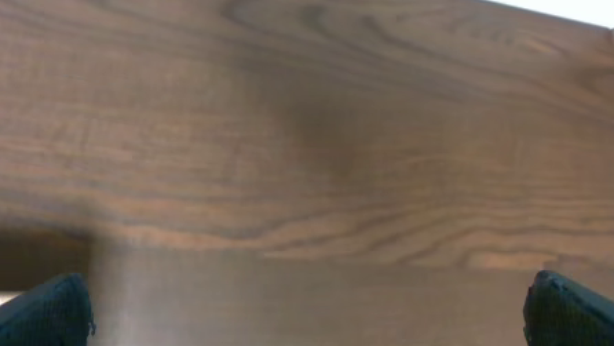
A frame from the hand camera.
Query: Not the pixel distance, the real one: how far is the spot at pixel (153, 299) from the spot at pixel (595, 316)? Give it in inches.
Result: 14.8 in or so.
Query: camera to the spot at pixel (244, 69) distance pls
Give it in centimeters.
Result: Roughly 46.8 cm.
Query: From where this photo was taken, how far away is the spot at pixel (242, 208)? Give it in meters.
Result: Its depth is about 0.432 m.
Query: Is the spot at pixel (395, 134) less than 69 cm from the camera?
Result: Yes.
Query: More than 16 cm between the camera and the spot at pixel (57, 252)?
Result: Yes.
